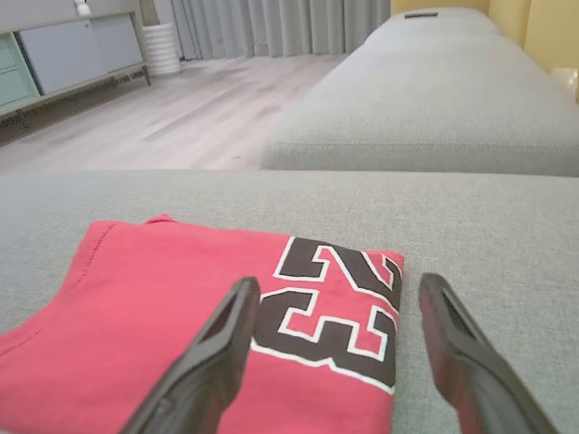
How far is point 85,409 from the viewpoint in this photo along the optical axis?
166 mm

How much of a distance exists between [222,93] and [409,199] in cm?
250.5

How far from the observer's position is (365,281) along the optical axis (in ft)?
0.66

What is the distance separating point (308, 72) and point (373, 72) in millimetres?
2208

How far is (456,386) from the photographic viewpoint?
74 mm

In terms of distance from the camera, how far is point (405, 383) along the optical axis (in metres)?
0.18

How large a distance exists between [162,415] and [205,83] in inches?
124.21

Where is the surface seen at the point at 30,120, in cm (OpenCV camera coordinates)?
(-152.8, -56.5, 255.9)

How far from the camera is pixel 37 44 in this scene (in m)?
2.28

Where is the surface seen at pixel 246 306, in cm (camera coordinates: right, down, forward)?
(-1.0, 2.2, 9.8)

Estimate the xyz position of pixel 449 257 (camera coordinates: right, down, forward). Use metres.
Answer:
(0.107, 0.027, 0.253)

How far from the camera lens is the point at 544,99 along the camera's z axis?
650mm

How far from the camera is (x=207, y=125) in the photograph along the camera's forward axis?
2059 millimetres

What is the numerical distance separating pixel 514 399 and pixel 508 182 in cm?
35.1

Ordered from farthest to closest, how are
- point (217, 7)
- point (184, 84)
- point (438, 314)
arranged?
point (217, 7)
point (184, 84)
point (438, 314)

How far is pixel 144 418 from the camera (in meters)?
0.07

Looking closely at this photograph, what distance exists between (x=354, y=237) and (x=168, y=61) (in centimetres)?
349.5

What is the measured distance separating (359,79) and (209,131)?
4.017 ft

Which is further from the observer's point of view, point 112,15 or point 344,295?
point 112,15

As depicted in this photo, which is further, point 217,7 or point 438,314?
point 217,7

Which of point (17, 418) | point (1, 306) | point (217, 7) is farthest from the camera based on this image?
point (217, 7)

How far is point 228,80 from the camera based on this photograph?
119.67 inches

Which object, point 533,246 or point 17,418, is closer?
point 17,418
